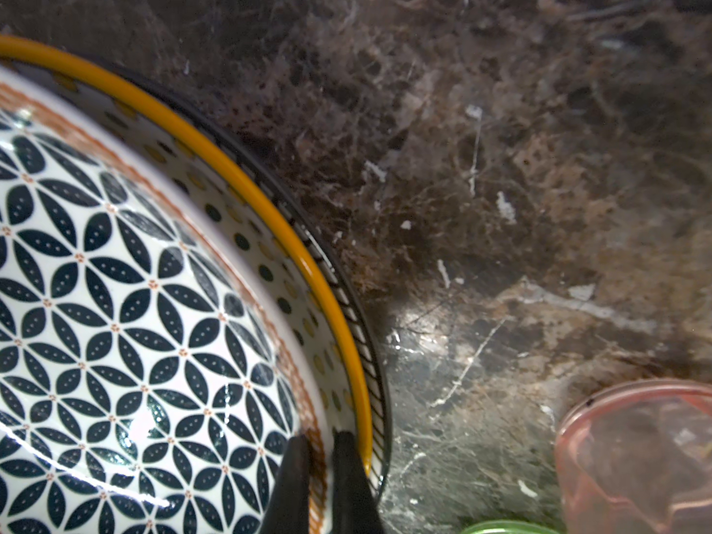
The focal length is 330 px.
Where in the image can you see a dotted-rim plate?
(259, 258)

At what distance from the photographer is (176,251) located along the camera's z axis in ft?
0.315

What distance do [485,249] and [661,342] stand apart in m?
0.062

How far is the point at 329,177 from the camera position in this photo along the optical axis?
112 mm

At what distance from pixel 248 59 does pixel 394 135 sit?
53 mm

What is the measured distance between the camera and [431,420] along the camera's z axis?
0.466 feet

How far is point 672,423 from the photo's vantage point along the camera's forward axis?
114 millimetres

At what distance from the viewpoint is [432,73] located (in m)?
0.097

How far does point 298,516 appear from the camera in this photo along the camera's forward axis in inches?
2.56

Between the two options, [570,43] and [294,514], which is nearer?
[294,514]

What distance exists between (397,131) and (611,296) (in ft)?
0.274

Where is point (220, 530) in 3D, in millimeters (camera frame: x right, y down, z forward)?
(-57, 102, 131)

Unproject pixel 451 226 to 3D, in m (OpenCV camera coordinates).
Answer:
(0.031, -0.013, 0.112)

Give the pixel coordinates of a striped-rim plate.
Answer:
(356, 305)

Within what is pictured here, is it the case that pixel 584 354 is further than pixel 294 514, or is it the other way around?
pixel 584 354

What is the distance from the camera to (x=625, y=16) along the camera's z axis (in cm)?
8.8

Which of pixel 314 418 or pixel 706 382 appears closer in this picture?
pixel 314 418

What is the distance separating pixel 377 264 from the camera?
12.1cm

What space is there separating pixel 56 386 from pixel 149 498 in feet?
0.205
